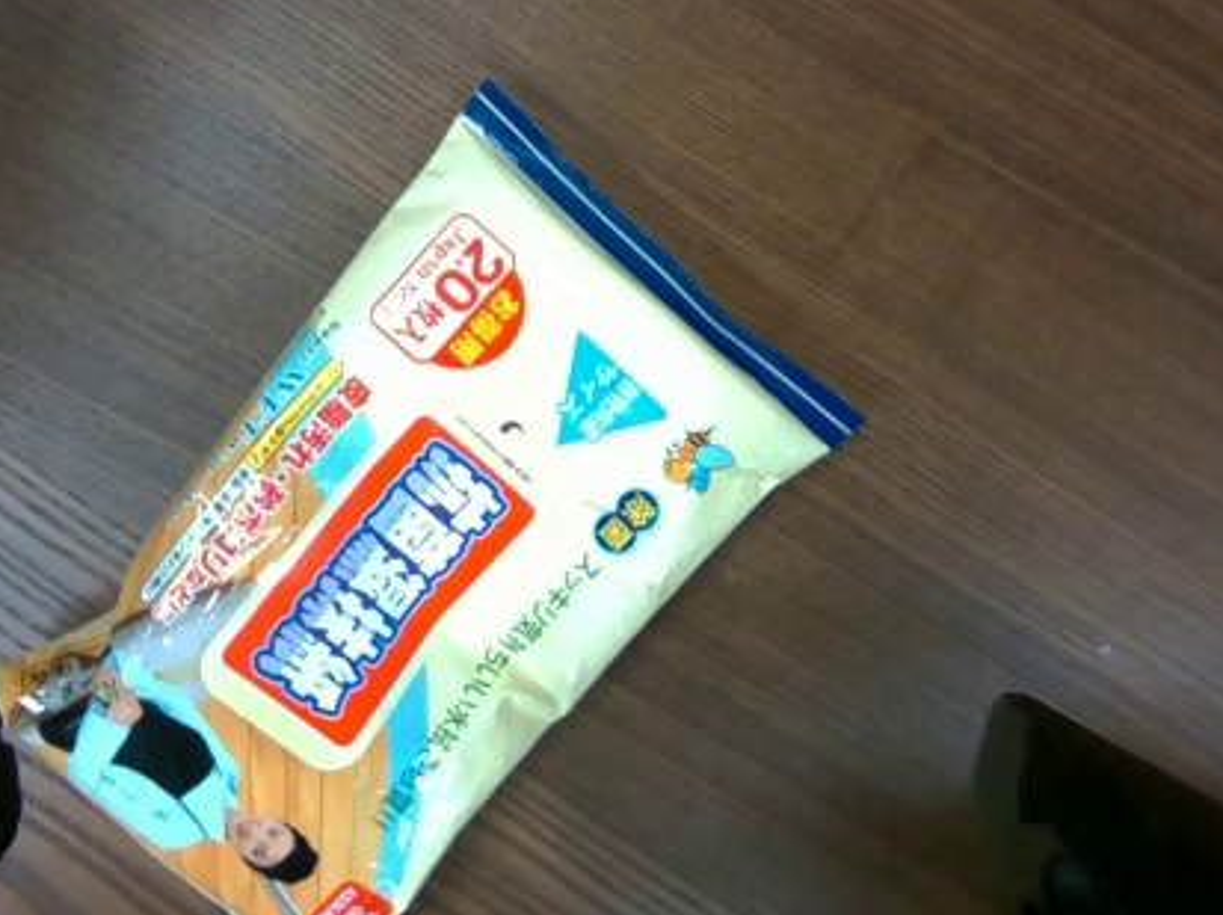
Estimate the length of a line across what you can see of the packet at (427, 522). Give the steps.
Physical size ≈ 20.9 cm
Edge pixels: (139, 840), (667, 259)
Size in the image = √((667 − 139)² + (840 − 259)²) = 785 px
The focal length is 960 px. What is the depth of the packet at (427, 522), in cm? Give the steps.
Distance from the camera = focal length × physical size ÷ size in the image = 960 × 20.9 ÷ 785 = 25.6 cm
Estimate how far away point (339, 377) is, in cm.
25.4
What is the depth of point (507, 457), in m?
0.256
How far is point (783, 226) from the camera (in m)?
0.273
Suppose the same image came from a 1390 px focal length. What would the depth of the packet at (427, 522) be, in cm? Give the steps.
Distance from the camera = focal length × physical size ÷ size in the image = 1390 × 20.9 ÷ 785 = 37.0 cm
